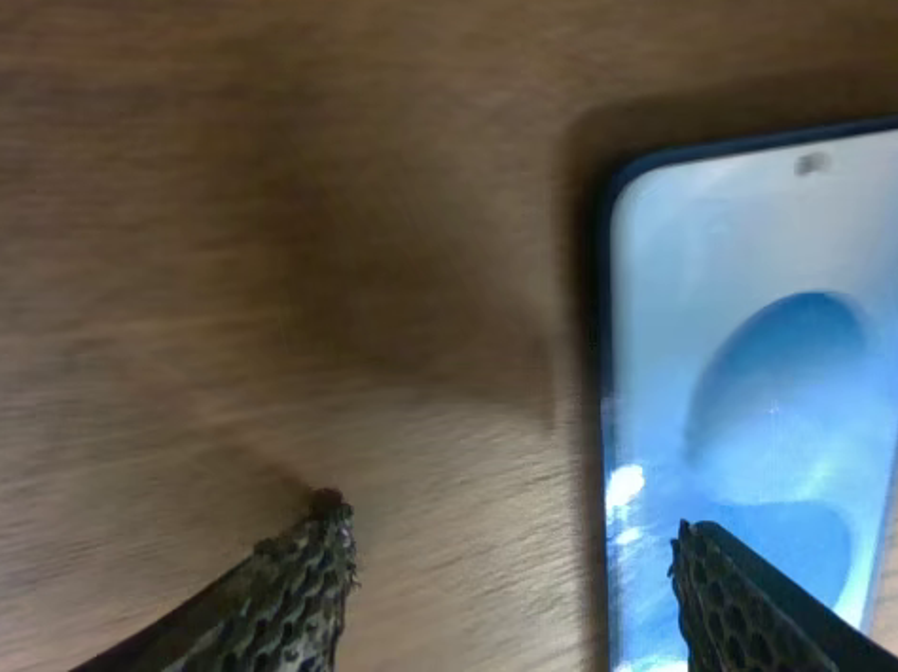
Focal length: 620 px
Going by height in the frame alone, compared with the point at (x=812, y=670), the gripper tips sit higher.
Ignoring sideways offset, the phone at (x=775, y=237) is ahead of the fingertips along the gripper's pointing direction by 3.2 cm.
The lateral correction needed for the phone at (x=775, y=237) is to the right.
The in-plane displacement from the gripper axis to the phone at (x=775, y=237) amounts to 4.5 cm right and 4.0 cm up.
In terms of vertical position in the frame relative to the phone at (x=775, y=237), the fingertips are further down.
